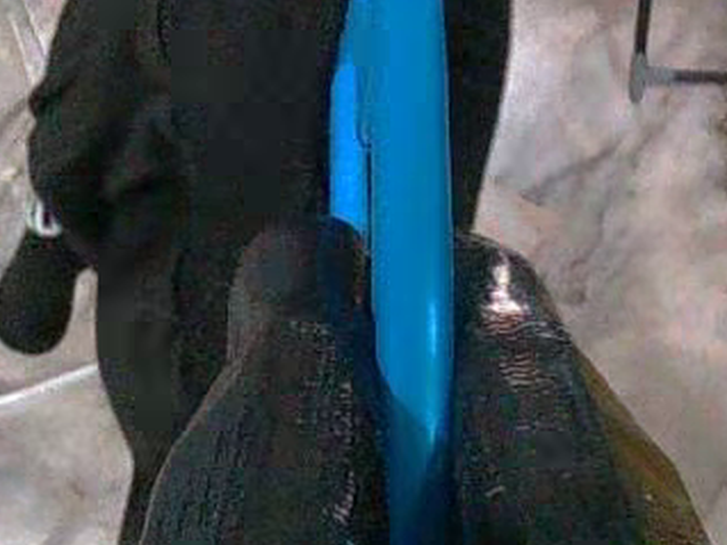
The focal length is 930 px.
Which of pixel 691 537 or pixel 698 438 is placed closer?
pixel 691 537

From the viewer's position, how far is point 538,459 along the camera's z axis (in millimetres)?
63

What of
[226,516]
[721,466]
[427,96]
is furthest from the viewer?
[721,466]

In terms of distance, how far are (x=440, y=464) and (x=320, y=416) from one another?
0.01m

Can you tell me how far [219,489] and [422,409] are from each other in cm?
1.7

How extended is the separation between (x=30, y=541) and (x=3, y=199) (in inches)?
19.92

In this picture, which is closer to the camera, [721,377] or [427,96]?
[427,96]

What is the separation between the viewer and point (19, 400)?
0.89 metres

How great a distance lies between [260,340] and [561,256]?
1.06 m

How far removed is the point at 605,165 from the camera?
1202 mm

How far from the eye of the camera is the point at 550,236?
3.688ft

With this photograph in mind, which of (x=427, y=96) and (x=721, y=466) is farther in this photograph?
(x=721, y=466)

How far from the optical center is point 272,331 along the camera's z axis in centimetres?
7.0

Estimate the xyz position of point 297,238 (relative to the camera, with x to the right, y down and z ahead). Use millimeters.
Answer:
(-6, -3, 82)

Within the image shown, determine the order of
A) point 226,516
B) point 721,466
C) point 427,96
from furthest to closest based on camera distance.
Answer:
point 721,466
point 427,96
point 226,516

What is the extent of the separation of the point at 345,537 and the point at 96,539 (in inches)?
35.71

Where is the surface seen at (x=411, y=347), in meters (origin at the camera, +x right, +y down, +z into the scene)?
(0.004, 0.006, 0.070)

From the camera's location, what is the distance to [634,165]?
1199mm

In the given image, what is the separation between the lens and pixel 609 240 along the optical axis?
111.6cm

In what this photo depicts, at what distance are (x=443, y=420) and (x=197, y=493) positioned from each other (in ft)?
0.06

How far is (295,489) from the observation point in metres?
0.06

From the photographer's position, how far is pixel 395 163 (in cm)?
7.7

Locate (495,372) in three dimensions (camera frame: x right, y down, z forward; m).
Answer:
(0.010, 0.007, 0.069)
